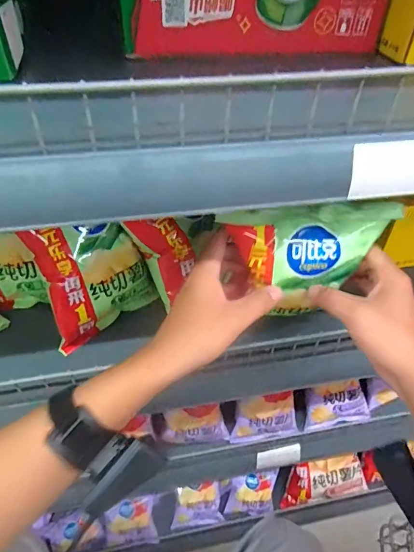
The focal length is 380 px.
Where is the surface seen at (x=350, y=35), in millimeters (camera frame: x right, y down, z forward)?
(153, -256, 405)

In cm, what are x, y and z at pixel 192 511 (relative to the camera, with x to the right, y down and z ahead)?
(-3.3, 52.6, 85.2)

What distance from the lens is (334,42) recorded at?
407 mm

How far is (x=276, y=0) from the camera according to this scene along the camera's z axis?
0.37m

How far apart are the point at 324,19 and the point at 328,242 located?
9.30 inches

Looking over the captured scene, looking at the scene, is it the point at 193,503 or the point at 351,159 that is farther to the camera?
the point at 193,503

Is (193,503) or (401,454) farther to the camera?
(193,503)

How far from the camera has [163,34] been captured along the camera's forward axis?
1.232 ft

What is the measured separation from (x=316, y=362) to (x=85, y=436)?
324mm

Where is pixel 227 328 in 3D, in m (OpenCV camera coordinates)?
(0.017, 0.044, 0.317)

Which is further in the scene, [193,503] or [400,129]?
[193,503]

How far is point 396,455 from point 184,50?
0.43m

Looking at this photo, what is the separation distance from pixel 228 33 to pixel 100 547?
3.105 ft

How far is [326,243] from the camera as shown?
34.7cm

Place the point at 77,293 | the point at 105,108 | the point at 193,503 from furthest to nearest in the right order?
the point at 193,503 > the point at 77,293 > the point at 105,108

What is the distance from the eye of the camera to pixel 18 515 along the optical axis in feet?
0.91

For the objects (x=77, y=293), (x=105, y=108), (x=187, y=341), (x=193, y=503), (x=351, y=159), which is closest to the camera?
(x=105, y=108)

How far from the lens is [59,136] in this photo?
243 mm

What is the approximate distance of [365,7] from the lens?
1.278 ft

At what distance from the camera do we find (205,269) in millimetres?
336

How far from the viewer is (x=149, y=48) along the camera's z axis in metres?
0.38

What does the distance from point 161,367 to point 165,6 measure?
13.11 inches

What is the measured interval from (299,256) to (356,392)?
463mm
